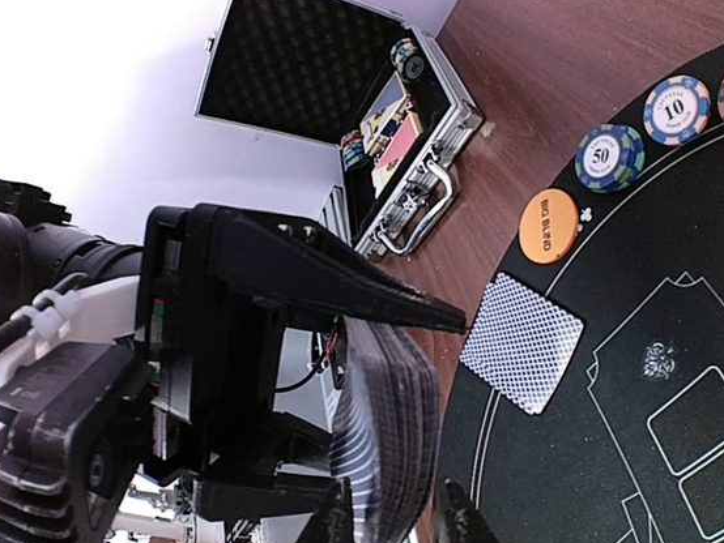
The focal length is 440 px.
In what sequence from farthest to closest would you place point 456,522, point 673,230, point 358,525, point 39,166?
1. point 39,166
2. point 673,230
3. point 358,525
4. point 456,522

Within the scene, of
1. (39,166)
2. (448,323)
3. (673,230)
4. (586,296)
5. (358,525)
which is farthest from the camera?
(39,166)

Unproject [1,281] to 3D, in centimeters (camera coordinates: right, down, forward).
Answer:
(-13.1, 0.4, 12.4)

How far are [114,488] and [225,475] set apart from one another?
6.0 centimetres

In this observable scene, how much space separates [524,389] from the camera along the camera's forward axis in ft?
0.837

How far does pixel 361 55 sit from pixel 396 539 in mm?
528

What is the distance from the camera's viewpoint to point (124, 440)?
87mm

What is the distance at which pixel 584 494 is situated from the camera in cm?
19.6

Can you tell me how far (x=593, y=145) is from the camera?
0.226 meters

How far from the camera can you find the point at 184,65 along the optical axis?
19.70 inches

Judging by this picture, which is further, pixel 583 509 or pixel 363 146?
pixel 363 146

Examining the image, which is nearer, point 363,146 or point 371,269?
point 371,269

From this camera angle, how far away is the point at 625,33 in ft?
0.728

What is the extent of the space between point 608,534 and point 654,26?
29.2 cm

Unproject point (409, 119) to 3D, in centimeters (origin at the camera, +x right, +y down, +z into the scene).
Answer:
(4.8, -15.6, 43.4)

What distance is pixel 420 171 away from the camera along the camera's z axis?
0.385 m

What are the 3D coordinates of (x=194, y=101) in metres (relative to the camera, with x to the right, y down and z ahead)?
(-0.228, -0.227, 0.538)

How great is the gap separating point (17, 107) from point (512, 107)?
642 millimetres

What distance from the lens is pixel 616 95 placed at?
0.227 m

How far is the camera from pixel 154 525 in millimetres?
867

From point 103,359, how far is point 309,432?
0.353 feet

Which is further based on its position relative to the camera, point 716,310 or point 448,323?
point 716,310

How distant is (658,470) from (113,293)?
0.236 m
